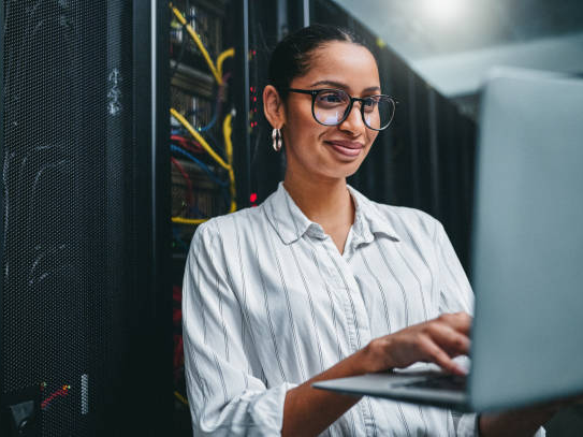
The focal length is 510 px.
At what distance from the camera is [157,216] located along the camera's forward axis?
1054 millimetres

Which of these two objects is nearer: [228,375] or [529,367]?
[529,367]

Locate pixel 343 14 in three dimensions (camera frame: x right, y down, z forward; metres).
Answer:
(0.19, -0.76, 1.90)

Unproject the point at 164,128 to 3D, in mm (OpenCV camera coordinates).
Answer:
(-273, -194, 1092)

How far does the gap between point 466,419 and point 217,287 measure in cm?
48

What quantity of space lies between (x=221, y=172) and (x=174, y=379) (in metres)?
0.53

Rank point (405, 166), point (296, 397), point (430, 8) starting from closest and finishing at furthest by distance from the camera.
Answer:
point (296, 397)
point (405, 166)
point (430, 8)

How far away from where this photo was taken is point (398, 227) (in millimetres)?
1039

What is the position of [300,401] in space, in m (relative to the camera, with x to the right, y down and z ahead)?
(0.01, 0.25, 0.70)

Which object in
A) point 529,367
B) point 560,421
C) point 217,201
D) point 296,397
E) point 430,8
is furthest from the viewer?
point 430,8

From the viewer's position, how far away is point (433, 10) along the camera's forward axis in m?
4.46

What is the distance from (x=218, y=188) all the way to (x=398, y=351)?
86cm

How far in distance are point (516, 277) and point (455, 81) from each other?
576 centimetres

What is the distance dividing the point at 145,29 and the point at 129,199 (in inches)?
14.3

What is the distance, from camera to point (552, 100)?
0.42 m

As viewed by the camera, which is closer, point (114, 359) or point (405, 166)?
point (114, 359)

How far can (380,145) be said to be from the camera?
2160 mm

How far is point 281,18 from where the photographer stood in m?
1.56

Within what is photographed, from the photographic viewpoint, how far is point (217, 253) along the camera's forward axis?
906 millimetres

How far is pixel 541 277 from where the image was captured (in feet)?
1.39

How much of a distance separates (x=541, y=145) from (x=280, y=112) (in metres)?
0.67

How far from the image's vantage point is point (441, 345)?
0.53 m

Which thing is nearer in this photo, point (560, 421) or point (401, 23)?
point (560, 421)
